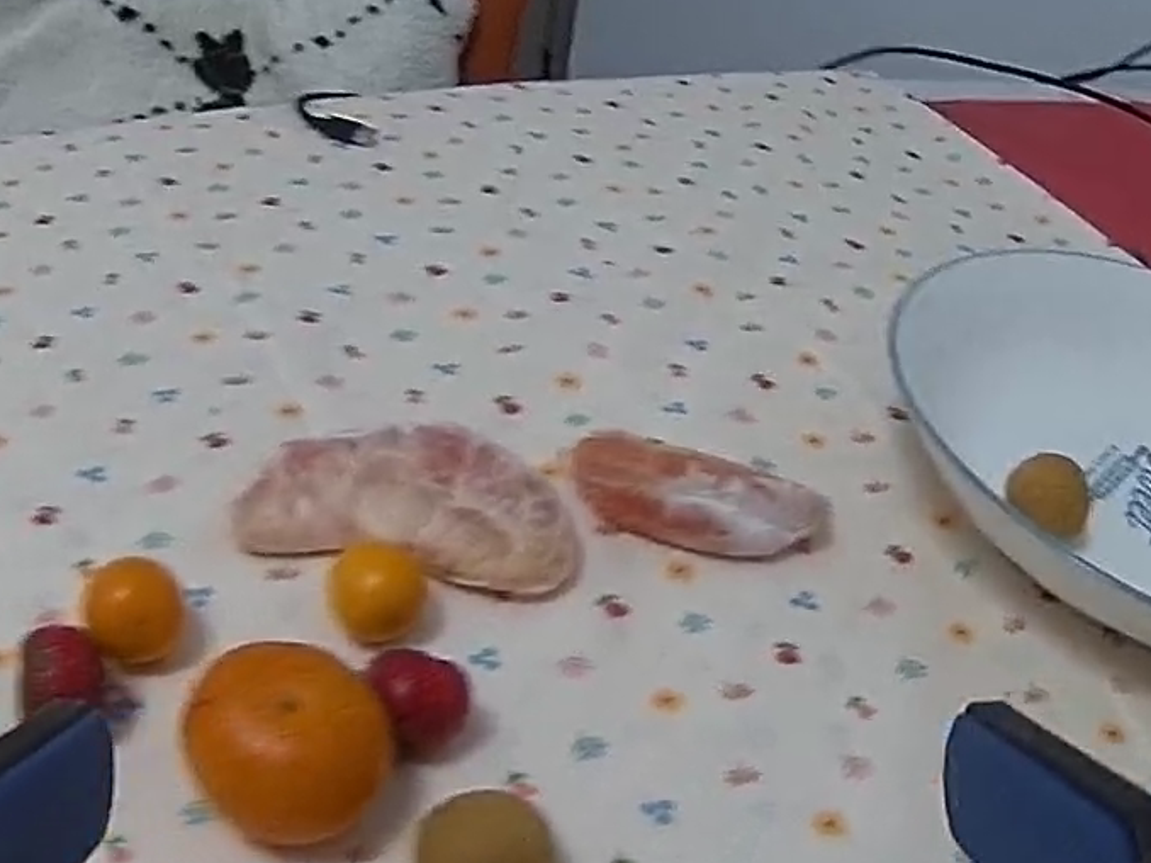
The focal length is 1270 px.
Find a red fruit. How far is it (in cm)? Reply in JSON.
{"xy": [420, 699], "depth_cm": 26.4}
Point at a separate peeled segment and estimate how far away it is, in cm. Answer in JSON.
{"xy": [696, 495], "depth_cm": 33.4}
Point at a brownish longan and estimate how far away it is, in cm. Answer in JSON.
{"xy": [484, 855], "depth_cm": 23.2}
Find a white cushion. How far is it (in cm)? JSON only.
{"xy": [140, 45], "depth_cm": 81.9}
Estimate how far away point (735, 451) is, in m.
0.382
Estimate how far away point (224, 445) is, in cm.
35.6
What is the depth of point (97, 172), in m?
0.490
